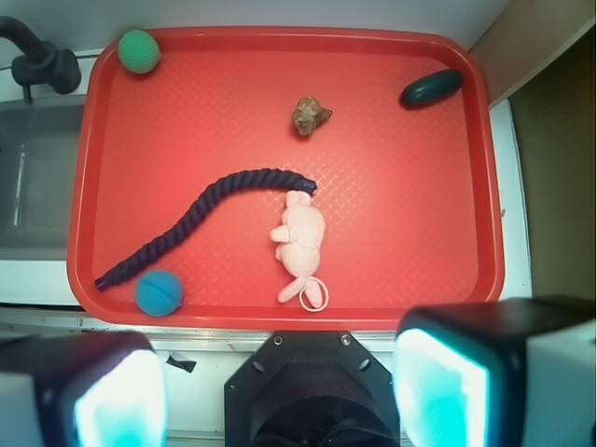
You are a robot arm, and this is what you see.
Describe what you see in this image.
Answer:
A red tray holds a dark twisted rope-like item, a pale pink toy, a green ball, a blue ball, a dark green oblong object and a small brown lump, with parts of a black gripper at the bottom edge.
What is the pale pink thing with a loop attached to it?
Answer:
It looks like a small toy animal, possibly a rabbit.
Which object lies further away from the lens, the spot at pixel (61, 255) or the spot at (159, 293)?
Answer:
The spot at pixel (61, 255)
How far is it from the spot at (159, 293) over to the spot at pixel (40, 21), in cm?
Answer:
Around 31.1 cm
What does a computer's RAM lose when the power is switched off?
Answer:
Its stored data
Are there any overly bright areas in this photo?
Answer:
Yes, there are glaring, washed-out bluish-white patches near the bottom left and bottom right.
